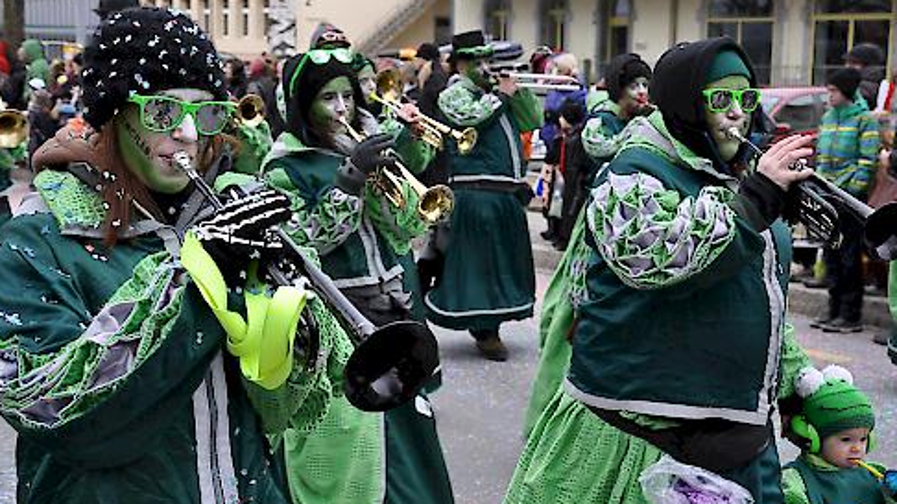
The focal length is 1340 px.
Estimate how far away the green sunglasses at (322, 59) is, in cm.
486.7
